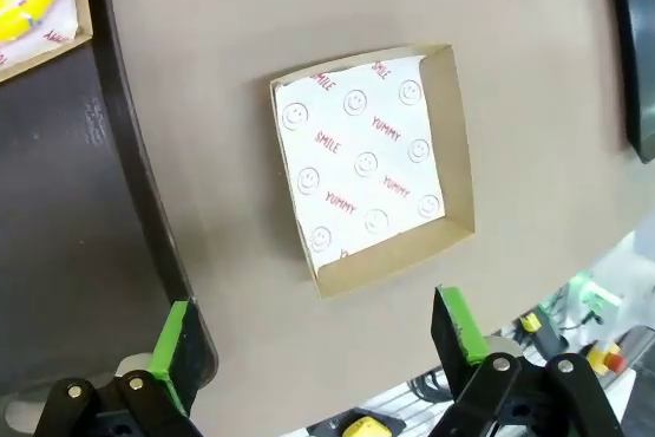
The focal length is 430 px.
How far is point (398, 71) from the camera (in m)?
0.295
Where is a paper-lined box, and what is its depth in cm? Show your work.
Pixel: (371, 126)
Edge pixels: (357, 55), (402, 268)
Size in pixels = √((402 - 357)² + (268 - 55)²) = 218 px
Actual size ≈ 15.0 cm
Distance from the camera = focal length · actual size / size in pixels = 430 · 15.0 / 218 = 29.6 cm
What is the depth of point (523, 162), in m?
0.358
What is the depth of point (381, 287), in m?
0.322
